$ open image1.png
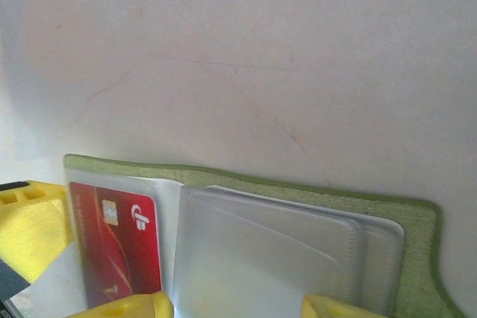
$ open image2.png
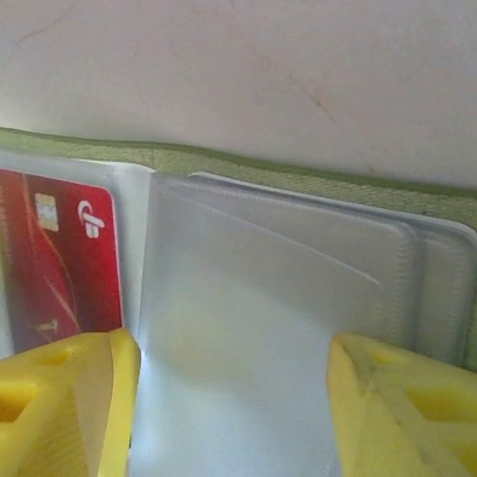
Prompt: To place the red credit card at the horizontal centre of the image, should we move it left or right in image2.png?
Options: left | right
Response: right

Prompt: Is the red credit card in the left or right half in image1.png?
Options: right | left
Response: left

